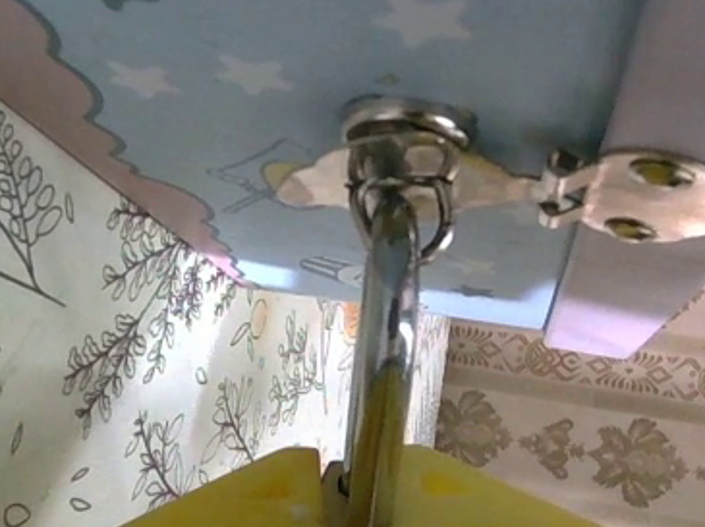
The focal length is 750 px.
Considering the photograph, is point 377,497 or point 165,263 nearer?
point 377,497

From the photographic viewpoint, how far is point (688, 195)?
6.4 cm

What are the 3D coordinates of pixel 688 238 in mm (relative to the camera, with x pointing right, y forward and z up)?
(33, 73, 3)

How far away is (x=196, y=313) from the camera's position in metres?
0.131

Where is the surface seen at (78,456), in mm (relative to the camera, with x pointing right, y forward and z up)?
(-37, 101, -26)

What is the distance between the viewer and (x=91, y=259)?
0.321 feet

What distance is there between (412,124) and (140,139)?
0.111 ft

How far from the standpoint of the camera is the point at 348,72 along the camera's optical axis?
2.34 inches

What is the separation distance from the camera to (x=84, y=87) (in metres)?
0.070

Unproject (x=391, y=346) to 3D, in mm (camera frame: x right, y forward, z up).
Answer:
(3, 62, -7)

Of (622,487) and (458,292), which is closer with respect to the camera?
(458,292)

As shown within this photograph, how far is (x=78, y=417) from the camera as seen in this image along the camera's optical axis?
100 mm

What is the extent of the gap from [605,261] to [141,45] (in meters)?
0.058

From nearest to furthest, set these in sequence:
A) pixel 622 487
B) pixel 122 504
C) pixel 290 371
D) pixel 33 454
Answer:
pixel 33 454 → pixel 122 504 → pixel 290 371 → pixel 622 487

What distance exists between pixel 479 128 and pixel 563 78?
0.036ft

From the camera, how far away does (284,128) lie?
0.072 metres

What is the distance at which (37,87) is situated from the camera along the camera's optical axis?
72 mm

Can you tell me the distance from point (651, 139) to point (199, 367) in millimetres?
97

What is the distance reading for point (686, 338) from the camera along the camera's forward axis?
0.611 metres

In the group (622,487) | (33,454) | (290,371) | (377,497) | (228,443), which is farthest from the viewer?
(622,487)

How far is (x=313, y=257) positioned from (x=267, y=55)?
61mm

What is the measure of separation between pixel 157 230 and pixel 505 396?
0.555 m

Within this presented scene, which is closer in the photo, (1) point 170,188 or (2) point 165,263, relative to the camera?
(1) point 170,188
